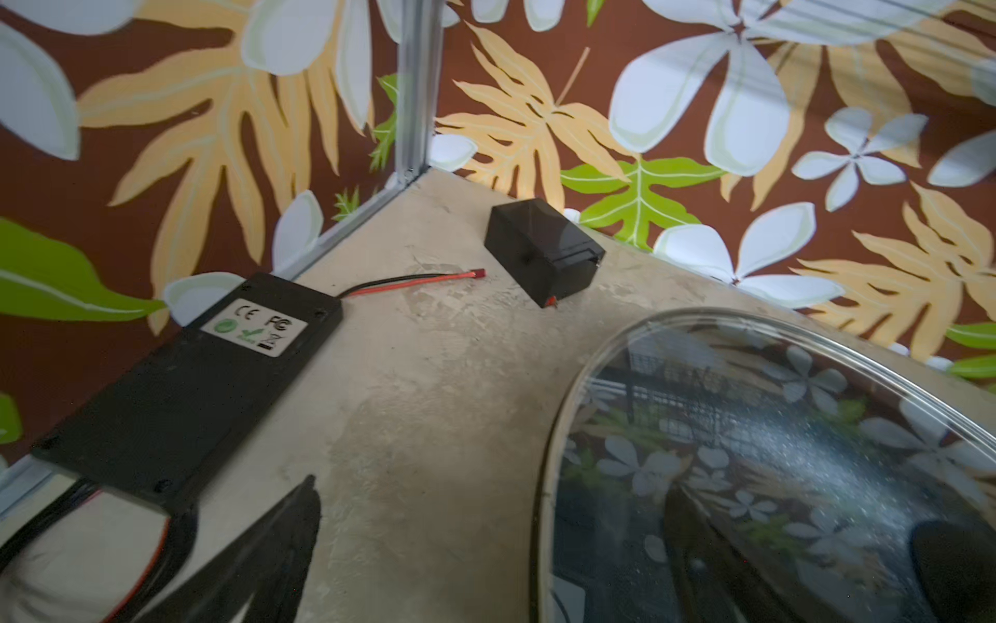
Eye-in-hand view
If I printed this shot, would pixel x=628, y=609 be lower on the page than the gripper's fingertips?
Yes.

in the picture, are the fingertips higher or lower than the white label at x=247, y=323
The fingertips are lower in the picture.

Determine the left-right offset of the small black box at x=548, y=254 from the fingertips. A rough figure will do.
Just about 48 mm right.

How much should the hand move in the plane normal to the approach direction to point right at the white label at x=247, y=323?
Move the gripper 157 mm left and 21 mm down.

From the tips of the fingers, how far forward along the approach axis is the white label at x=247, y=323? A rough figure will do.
Approx. 131 mm.

